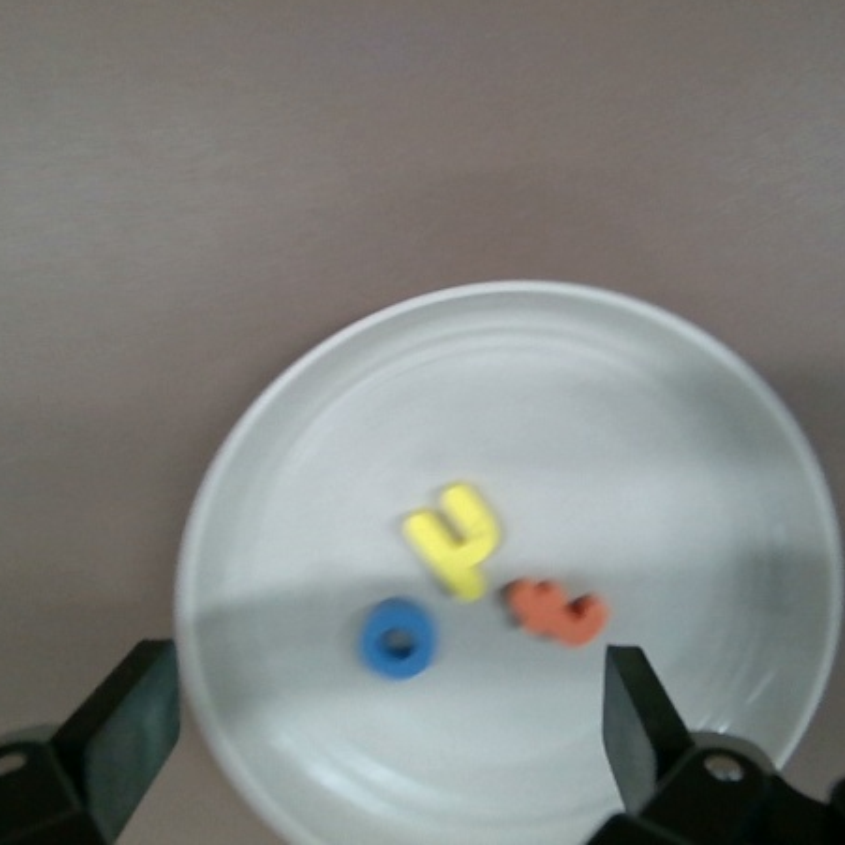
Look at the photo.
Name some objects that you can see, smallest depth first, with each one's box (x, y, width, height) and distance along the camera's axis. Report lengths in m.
- white plate: [176, 283, 665, 562], 0.231 m
- blue letter o: [360, 598, 77, 82], 0.237 m

